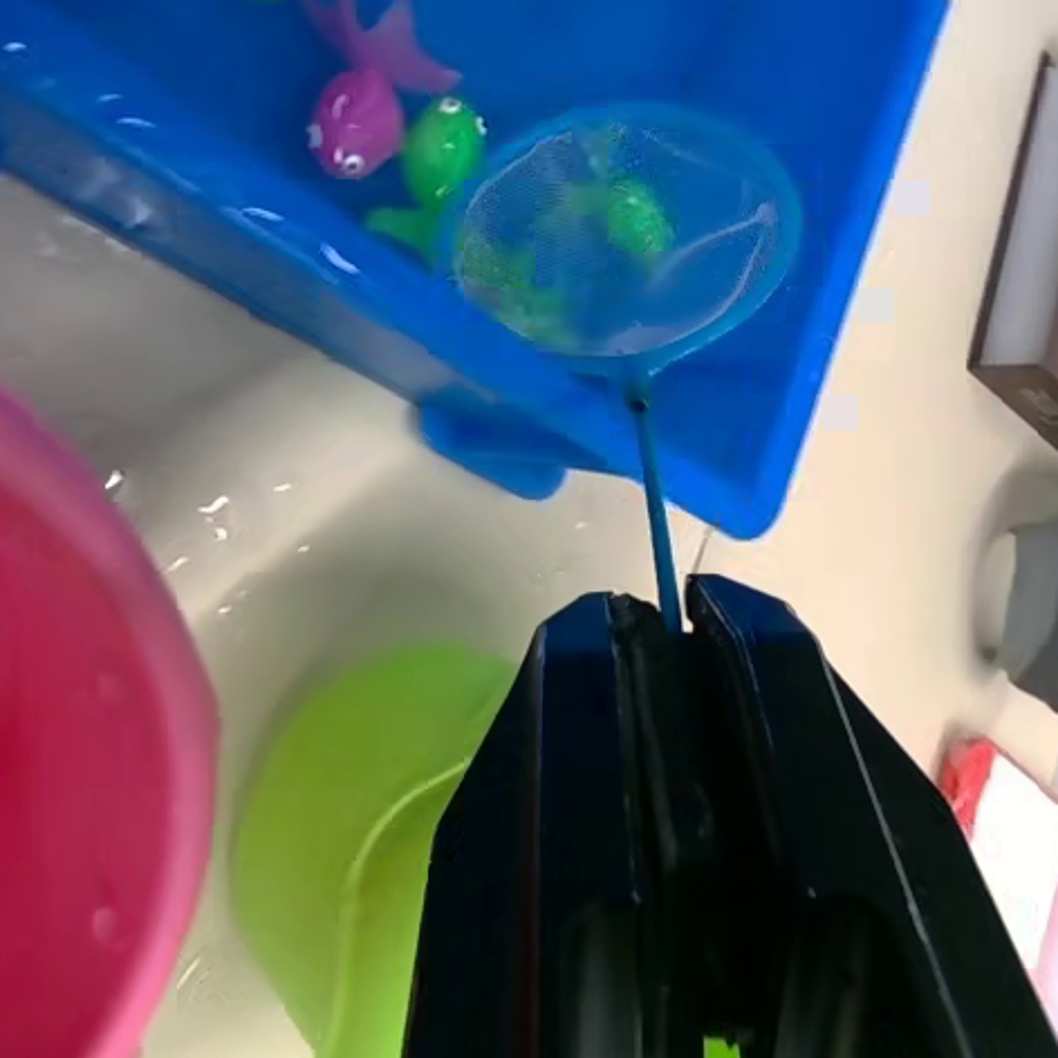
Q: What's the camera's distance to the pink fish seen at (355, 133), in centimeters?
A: I'd say 19.0 centimeters.
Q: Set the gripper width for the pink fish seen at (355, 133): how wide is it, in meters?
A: Roughly 0.022 meters.
